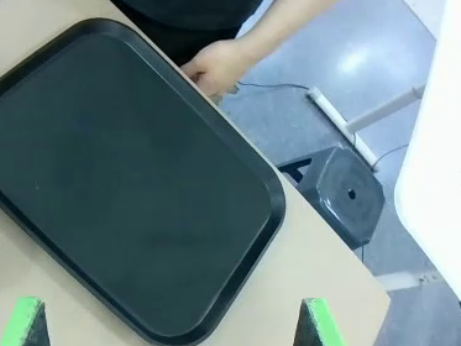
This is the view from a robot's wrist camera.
Using clock directions with 12 straight ahead, is the black tray near x=93, y=142 nearer 3 o'clock or 9 o'clock for someone in front of the camera facing it?
a. 3 o'clock b. 9 o'clock
a. 3 o'clock
If only the left half of the picture were blacked out, would the black tray near x=93, y=142 be mostly blacked out too?
a. no b. yes
b. yes
